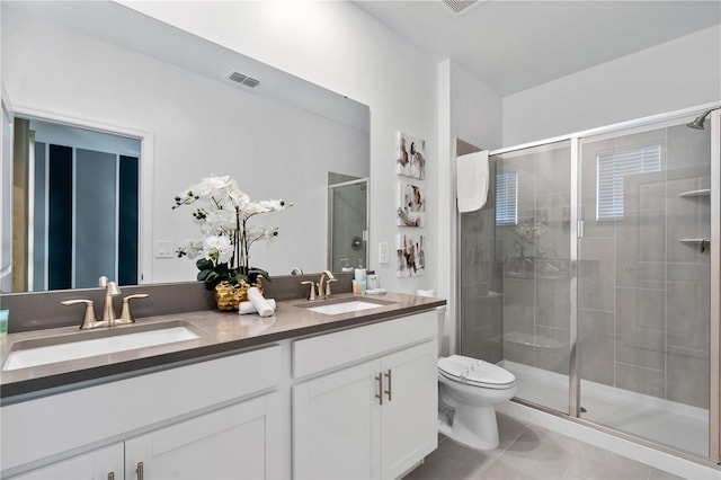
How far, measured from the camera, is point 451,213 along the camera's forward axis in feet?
8.81

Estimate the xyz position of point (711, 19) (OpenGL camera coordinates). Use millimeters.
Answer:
(2234, 1402, -2260)

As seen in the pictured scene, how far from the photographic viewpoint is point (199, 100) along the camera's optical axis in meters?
1.47

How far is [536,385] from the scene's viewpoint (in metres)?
2.59

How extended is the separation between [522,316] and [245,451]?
2.41m

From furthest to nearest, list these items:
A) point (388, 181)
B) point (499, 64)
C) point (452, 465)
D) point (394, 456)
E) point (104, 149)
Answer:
point (499, 64) → point (388, 181) → point (452, 465) → point (394, 456) → point (104, 149)

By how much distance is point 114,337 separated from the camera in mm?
1129

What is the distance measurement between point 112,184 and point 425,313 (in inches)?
54.3

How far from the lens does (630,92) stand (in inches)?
106

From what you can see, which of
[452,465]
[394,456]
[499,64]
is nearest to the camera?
[394,456]

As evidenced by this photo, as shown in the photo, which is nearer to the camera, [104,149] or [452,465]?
[104,149]

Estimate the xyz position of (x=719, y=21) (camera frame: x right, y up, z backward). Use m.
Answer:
(2.31, 1.41, -2.29)

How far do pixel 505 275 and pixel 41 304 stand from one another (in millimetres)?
2794

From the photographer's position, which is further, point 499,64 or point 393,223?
point 499,64

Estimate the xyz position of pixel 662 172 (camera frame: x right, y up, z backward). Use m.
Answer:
(1.84, 0.41, -2.16)

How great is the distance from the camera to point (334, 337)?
1.28m

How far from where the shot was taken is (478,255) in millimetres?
2844

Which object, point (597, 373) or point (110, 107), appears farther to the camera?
point (597, 373)

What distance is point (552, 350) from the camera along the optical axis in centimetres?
256

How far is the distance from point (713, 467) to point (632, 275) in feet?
3.56

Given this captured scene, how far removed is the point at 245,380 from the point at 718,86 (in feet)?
10.9

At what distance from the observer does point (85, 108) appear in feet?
4.00

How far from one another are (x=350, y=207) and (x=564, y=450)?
1.83 metres
